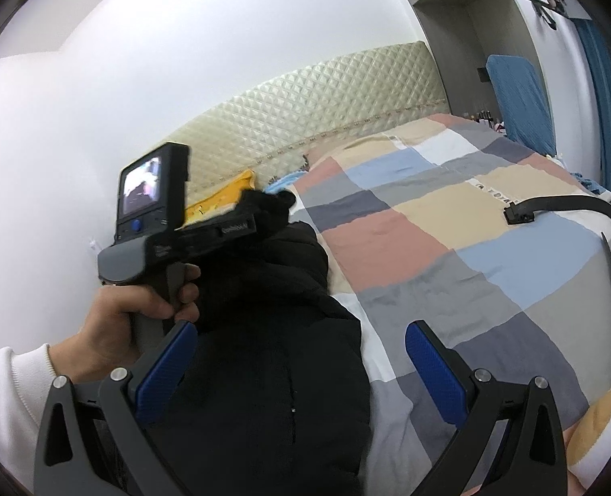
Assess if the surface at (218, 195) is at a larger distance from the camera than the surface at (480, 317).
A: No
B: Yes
B
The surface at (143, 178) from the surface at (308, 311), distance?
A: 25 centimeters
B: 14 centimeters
A
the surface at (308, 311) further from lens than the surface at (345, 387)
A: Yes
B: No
A
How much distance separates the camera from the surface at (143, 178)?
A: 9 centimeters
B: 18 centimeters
B
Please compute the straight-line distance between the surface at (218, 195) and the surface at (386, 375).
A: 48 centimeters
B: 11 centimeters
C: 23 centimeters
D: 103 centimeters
D
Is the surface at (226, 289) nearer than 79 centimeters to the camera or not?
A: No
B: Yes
B
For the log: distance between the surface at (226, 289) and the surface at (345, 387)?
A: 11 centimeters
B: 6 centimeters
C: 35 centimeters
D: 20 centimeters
D
